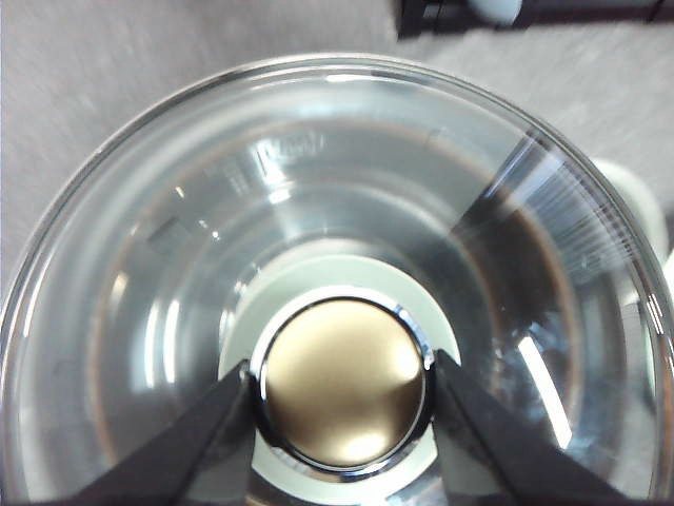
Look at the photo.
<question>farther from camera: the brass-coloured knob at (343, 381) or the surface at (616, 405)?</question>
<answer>The surface at (616, 405), by depth.</answer>
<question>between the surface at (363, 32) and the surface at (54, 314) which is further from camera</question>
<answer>The surface at (363, 32) sits farther back.</answer>
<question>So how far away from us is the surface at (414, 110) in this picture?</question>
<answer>Somewhere near 20.5 cm.</answer>
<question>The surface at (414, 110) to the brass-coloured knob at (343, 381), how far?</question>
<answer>Approximately 13.0 cm.</answer>
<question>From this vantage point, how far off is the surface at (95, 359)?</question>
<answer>Depth: 20.3 cm.</answer>
